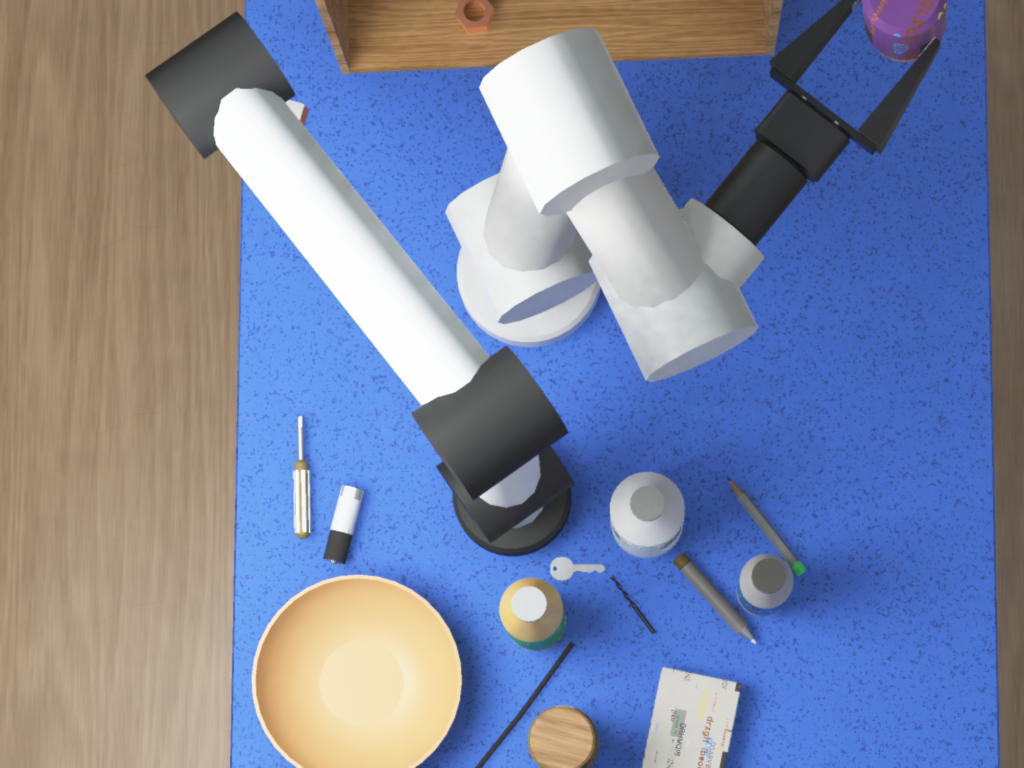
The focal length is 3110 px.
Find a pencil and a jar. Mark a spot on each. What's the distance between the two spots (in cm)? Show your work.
Pencil: pixel (768, 529), depth ≈ 283.7 cm
Jar: pixel (563, 738), depth ≈ 270.5 cm
Gap in the image plane ≈ 25.8 cm
Depth gap = 283.7 - 270.5 = 13.2 cm
Total distance = √(gap in the image plane² + depth gap²) = √(25.8² + 13.2²) = 29.0 cm
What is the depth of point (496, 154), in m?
2.912
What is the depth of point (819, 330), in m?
2.873
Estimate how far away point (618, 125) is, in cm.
234.7
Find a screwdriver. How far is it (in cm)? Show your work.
Pixel: (301, 486)
Edge pixels: (300, 416), (302, 538)
Size in the image = √((302 - 300)² + (538 - 416)²) = 122 px
Physical size ≈ 11.3 cm
Depth = focal length · physical size / size in the image = 3110 · 11.3 / 122 = 288.1 cm
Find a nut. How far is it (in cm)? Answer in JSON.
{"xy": [474, 24], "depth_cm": 290.7}
